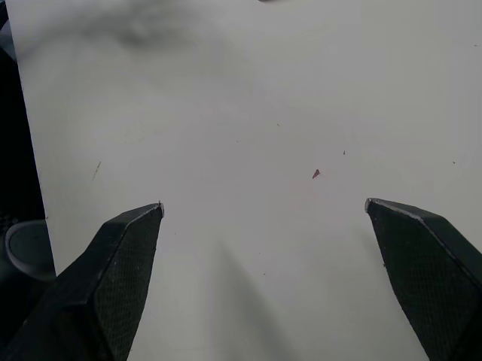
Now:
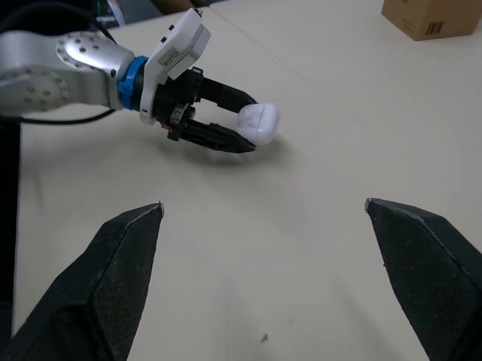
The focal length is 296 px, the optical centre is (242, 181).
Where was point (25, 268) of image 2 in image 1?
[65, 154]
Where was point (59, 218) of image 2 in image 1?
[88, 106]
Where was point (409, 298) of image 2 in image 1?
on the gripper
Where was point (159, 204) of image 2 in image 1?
on the gripper
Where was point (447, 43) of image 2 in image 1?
out of view
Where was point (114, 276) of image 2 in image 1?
on the gripper
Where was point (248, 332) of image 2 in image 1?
[325, 166]
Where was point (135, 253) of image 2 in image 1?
on the gripper
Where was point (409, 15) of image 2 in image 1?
out of view
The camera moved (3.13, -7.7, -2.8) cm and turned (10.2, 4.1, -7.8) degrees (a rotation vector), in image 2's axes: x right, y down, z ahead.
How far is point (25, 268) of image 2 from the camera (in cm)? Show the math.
Same point in image 1: (65, 154)
Lens distortion: small
Corrected for the turn = (65, 154) rotated by (-10.2, -4.1, 7.8) degrees = (38, 180)
Disparity in y = 180 - 268 = -88 px
Pixels from centre = 180 - 181 = -1 px
Depth = (focal length × move down - pixels from centre × move ahead) / disparity = (296 × (-7.7) - (-1) × (-2.8)) / (-88) = (-2279.2 - 2.8) / (-88) = -2282 / (-88) = 25.9 cm
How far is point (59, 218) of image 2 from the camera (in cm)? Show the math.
Same point in image 1: (88, 106)
Lens distortion: small
Corrected for the turn = (88, 106) rotated by (-10.2, -4.1, 7.8) degrees = (74, 137)
Disparity in y = 137 - 218 = -81 px
Pixels from centre = 137 - 181 = -44 px
Depth = (focal length × move down - pixels from centre × move ahead) / disparity = (296 × (-7.7) - (-44) × (-2.8)) / (-81) = (-2279.2 - 123.2) / (-81) = -2402.4 / (-81) = 29.7 cm
